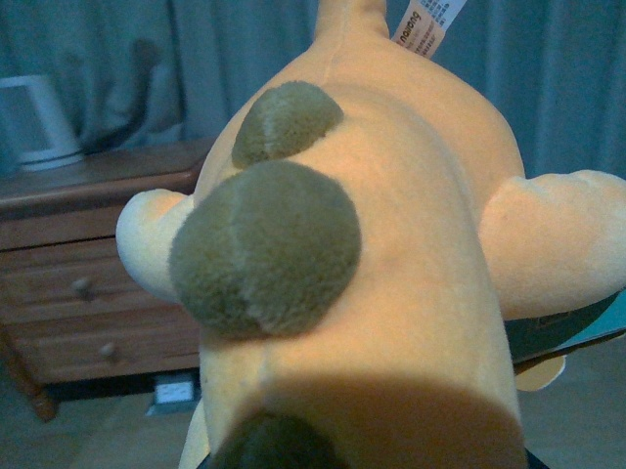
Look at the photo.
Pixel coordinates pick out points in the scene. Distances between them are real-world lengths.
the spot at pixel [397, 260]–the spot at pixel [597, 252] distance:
3 in
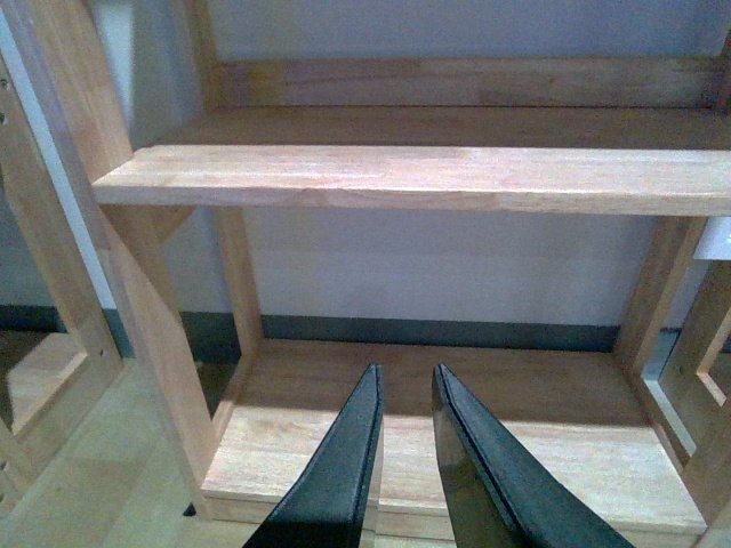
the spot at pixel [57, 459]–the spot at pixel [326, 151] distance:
27 in
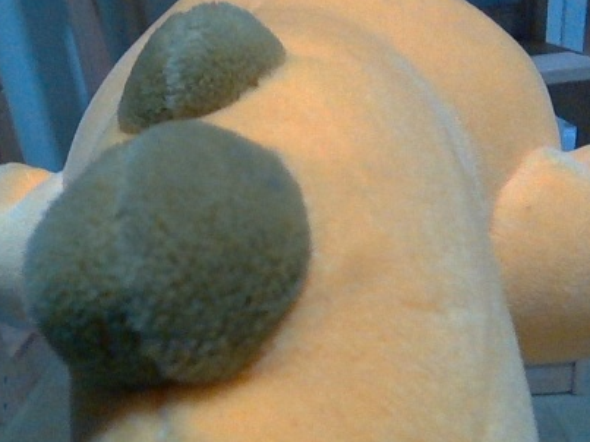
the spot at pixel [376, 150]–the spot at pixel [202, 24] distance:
1 in
